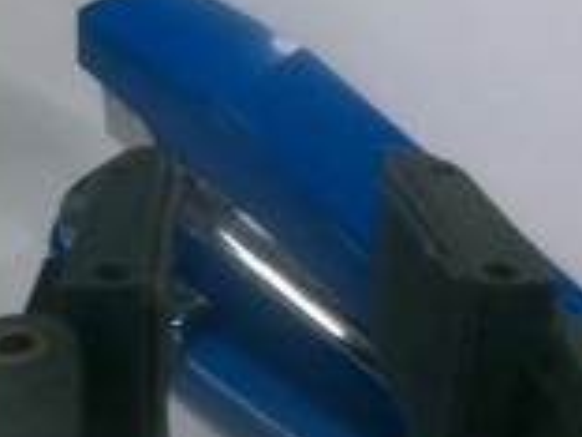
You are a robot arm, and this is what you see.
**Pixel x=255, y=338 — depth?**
6 inches

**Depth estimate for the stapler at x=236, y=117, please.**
5 inches

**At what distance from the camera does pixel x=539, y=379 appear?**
3 inches

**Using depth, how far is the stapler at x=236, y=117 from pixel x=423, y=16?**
6 inches

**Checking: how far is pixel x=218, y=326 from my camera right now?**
6 inches

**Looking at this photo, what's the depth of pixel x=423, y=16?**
10 inches

